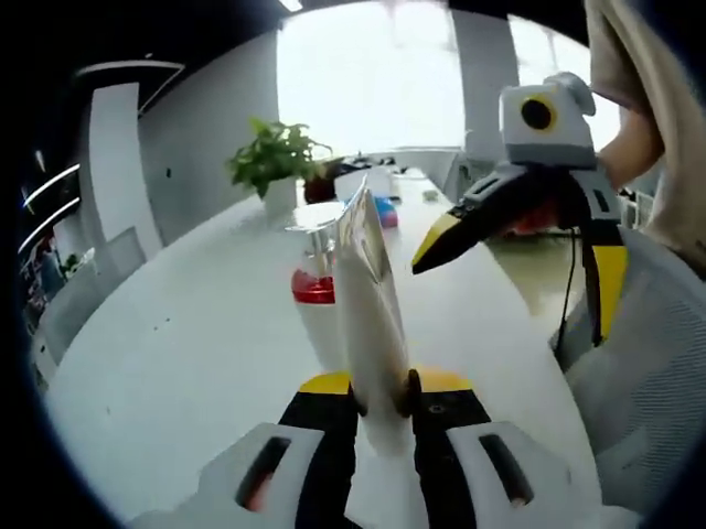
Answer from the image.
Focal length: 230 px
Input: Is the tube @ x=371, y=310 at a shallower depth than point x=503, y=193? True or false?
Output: True.
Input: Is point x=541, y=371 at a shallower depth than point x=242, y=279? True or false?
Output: True.
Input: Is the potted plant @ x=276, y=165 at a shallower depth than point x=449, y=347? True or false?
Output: False.
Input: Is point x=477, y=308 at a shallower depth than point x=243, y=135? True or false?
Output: True.
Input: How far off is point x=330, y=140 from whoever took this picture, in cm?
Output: Depth: 190.3cm.
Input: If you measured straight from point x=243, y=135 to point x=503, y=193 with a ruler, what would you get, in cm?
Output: Approximately 251.2cm.
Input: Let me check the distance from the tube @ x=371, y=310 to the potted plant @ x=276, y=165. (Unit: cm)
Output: Around 75.0cm.
